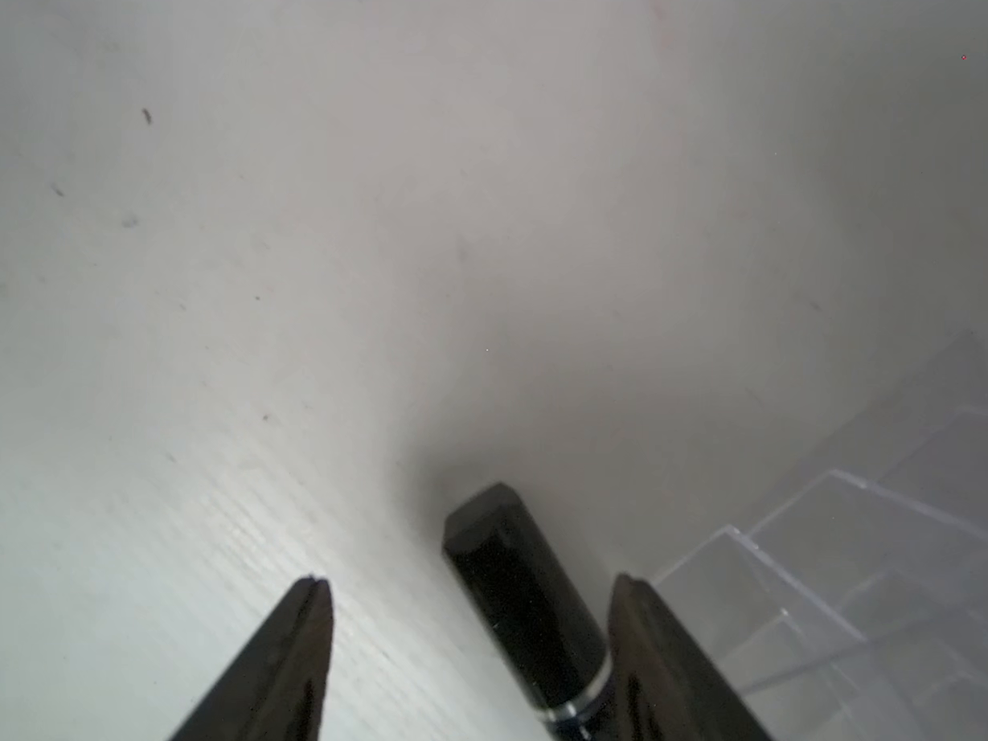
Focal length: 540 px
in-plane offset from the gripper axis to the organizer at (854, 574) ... right by 3.5 in, down by 0.8 in
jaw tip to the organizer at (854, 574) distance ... 3.8 in
